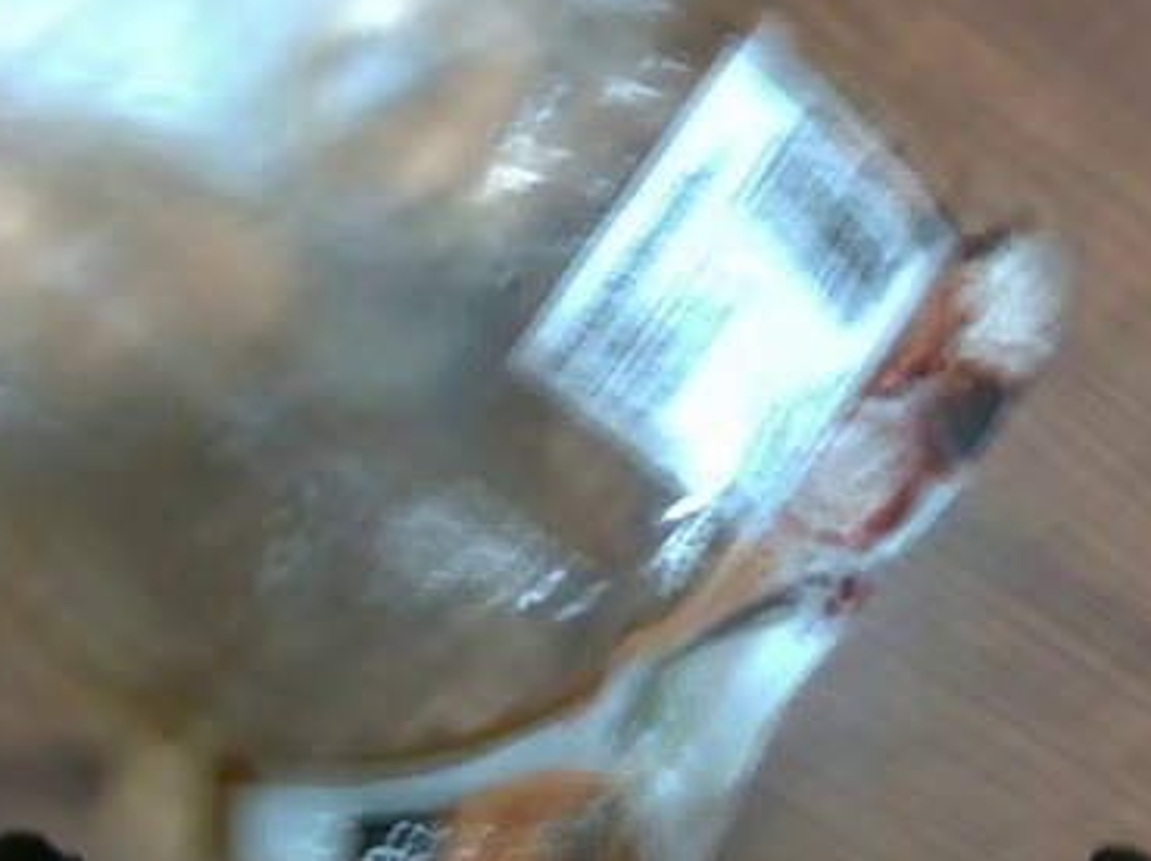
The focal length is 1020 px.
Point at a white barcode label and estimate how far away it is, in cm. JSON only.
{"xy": [731, 304], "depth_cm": 12.1}
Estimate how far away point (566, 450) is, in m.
0.114
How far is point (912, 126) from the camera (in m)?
0.161
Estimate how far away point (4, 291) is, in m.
0.094
